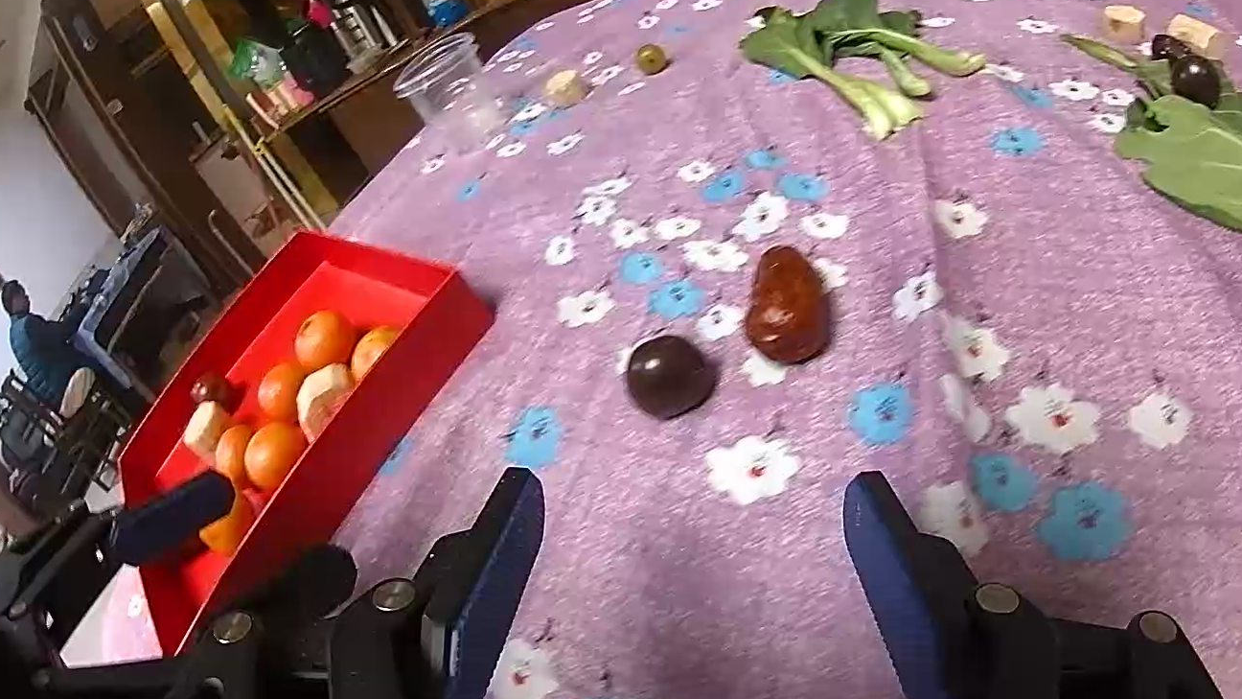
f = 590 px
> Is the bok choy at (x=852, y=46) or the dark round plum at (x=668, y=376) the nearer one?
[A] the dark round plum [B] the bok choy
[A]
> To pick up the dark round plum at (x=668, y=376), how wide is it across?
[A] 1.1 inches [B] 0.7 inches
[A]
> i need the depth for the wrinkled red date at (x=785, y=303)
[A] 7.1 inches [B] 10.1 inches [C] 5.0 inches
[A]
